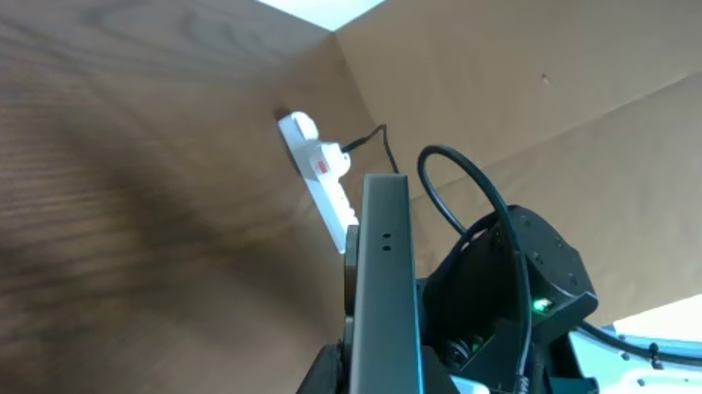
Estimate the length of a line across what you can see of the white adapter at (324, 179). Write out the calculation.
Real size ≈ 6.2 cm
Edge pixels: (309, 187), (348, 168)
Size in the image = sqrt((348 - 309)^2 + (187 - 168)^2) = 43 px
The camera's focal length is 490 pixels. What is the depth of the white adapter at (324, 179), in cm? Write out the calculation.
Distance = focal length * real size / size in the image = 490 * 6.2 / 43 = 70.7 cm
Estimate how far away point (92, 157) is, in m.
0.38
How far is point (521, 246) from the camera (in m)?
0.24
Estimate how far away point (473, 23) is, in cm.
99.5
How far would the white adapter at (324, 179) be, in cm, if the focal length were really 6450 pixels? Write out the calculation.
Distance = focal length * real size / size in the image = 6450 * 6.2 / 43 = 930.0 cm
